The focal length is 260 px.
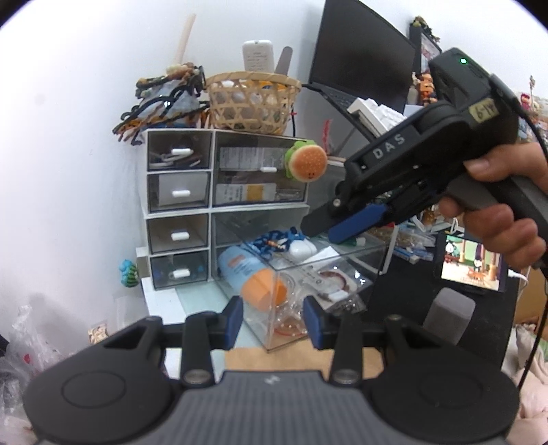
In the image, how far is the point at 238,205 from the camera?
11.80 inches

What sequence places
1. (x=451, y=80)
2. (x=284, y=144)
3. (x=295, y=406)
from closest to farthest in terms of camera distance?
(x=295, y=406) → (x=451, y=80) → (x=284, y=144)

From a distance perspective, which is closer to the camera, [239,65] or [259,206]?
[259,206]

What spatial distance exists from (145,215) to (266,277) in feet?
0.468

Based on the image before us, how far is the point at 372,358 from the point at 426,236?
48.4 centimetres

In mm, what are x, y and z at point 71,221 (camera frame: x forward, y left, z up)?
(311, 322, 33)

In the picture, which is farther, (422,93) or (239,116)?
(422,93)

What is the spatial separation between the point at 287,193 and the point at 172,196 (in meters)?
0.152

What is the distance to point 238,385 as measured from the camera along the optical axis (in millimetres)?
57

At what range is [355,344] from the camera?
74mm

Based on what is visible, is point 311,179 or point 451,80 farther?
point 311,179

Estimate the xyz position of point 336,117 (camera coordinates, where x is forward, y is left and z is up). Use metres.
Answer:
(0.503, -0.144, 0.276)

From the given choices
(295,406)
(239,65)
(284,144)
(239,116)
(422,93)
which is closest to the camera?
(295,406)

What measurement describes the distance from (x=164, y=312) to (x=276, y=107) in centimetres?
25.3

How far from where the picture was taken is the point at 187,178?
254mm

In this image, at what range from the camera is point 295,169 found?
29.4cm

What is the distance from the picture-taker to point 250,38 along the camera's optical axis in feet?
1.137

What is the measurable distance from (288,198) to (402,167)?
0.221 m

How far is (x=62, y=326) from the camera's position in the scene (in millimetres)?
341

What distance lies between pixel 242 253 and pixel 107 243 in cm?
25.1

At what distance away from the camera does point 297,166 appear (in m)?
0.293

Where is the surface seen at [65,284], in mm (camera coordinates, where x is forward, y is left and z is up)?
(331, 366, -75)

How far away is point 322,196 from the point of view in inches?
22.69
